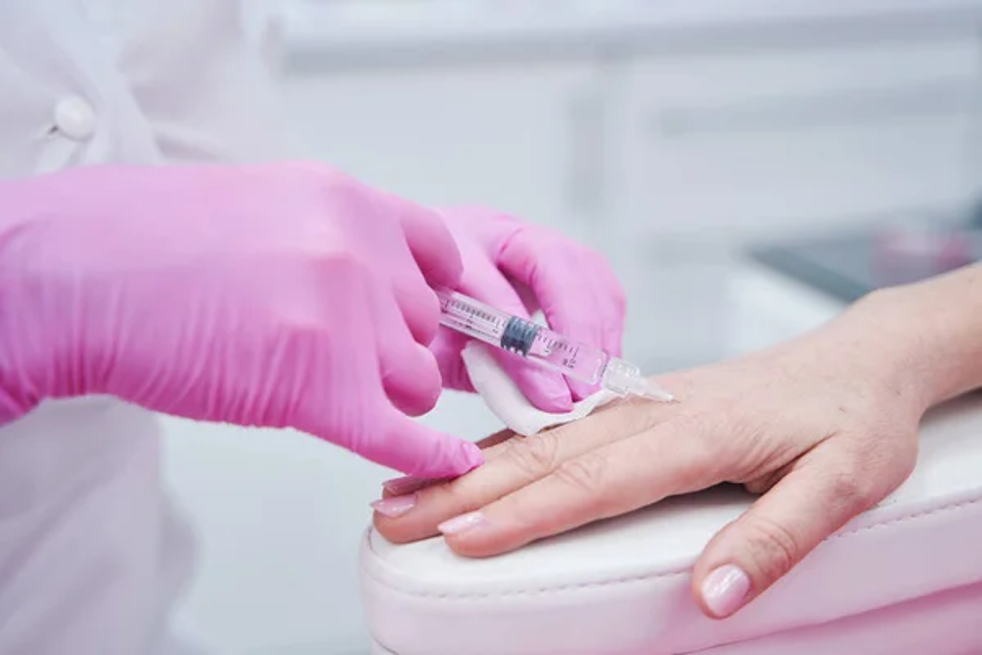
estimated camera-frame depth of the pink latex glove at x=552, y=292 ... 52.1cm
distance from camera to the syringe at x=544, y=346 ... 48.3cm
